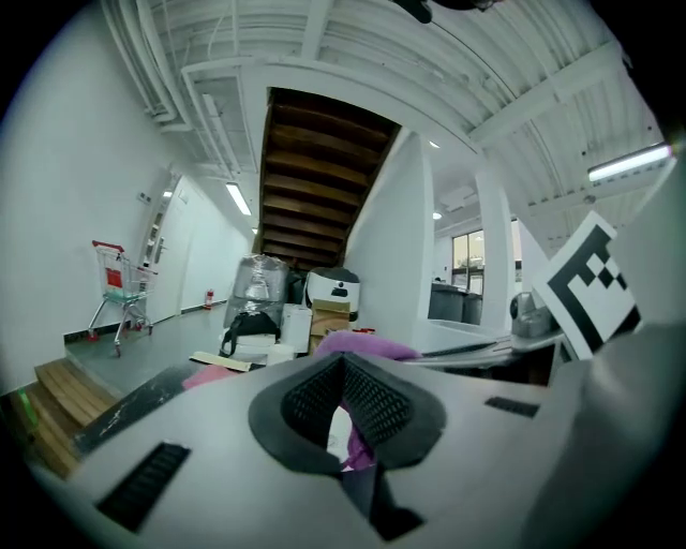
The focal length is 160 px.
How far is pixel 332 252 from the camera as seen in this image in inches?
102.40

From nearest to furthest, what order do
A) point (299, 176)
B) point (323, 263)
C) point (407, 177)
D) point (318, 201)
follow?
point (407, 177) → point (299, 176) → point (318, 201) → point (323, 263)

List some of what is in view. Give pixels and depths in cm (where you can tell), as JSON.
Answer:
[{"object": "purple towel", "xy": [364, 346]}, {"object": "pink towel", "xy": [209, 376], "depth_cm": 32.9}]

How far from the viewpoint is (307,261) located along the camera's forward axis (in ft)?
8.649

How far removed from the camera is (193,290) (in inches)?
94.28

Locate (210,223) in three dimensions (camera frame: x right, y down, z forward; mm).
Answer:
(-2620, -984, 2623)

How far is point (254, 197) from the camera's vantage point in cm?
296.2

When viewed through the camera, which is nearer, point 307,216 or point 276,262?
point 276,262

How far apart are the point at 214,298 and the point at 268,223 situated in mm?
2802

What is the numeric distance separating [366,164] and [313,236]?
4.110 ft

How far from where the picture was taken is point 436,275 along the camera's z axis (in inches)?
259.93

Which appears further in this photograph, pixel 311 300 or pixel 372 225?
pixel 372 225

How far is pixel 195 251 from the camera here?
91.08 inches

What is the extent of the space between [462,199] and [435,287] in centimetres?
637.9

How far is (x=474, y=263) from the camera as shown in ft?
18.829

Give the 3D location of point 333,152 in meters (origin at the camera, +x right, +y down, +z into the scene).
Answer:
(-0.088, -1.241, 1.443)

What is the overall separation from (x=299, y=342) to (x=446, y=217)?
7.790 metres

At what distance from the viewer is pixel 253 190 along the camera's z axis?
2682 millimetres
